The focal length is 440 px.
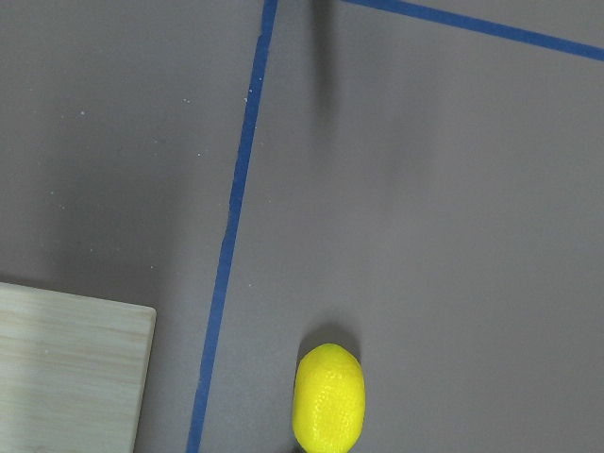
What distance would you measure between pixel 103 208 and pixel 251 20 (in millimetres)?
183

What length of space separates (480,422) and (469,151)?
225mm

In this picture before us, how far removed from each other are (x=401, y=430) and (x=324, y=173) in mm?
220

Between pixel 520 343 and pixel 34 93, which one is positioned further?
pixel 520 343

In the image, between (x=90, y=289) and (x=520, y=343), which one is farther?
(x=520, y=343)

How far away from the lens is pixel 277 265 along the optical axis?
34.4 cm

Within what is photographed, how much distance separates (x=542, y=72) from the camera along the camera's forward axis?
13.91 inches

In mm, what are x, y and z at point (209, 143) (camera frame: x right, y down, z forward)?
(-72, -63, 336)

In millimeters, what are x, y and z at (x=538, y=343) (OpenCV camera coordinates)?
(197, 99, 364)

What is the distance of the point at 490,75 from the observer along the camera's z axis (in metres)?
0.350

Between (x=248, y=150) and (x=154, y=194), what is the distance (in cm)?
8.0

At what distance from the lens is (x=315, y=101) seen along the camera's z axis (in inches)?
13.40

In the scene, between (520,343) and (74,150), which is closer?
(74,150)

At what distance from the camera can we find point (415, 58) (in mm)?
345

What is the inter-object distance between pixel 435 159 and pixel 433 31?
0.329ft

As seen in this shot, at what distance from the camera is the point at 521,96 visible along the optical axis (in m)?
0.353

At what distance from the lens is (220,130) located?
0.336 metres

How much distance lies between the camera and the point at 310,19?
33.7 centimetres

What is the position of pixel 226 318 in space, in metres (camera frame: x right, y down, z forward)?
(-0.060, 0.073, 0.343)

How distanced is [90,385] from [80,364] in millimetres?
17

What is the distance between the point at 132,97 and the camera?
33.0 centimetres
